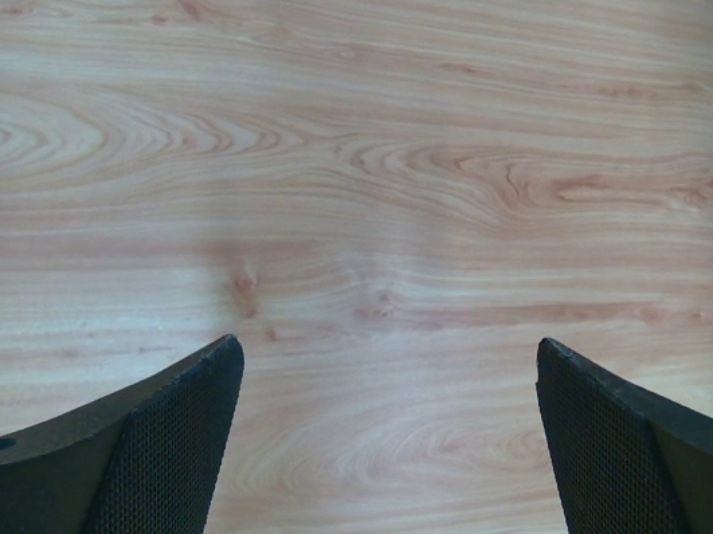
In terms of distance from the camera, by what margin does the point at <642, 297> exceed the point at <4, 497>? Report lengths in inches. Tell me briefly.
Depth difference is 13.6 in.
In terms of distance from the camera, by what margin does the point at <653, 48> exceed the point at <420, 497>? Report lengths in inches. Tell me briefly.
Depth difference is 2.2 in.
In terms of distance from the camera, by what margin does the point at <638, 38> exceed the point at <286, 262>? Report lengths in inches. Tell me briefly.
Depth difference is 2.7 in.
